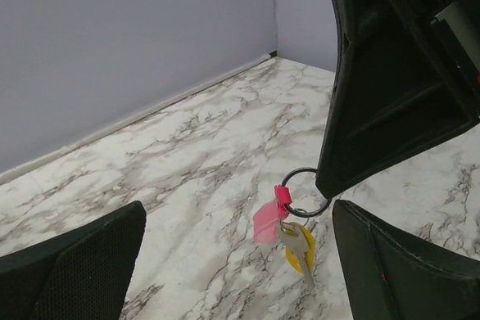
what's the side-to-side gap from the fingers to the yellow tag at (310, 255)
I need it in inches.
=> Right: 1.7 inches
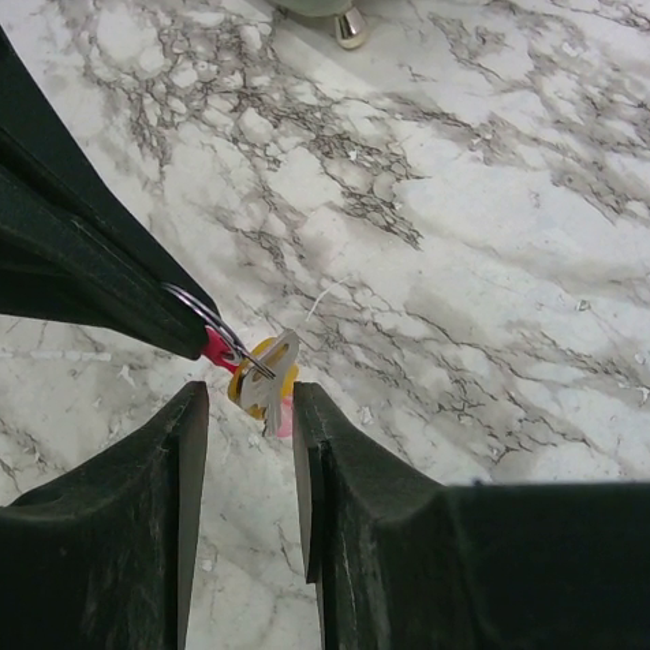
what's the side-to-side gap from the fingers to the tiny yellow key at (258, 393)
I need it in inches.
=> Right: 0.1 inches
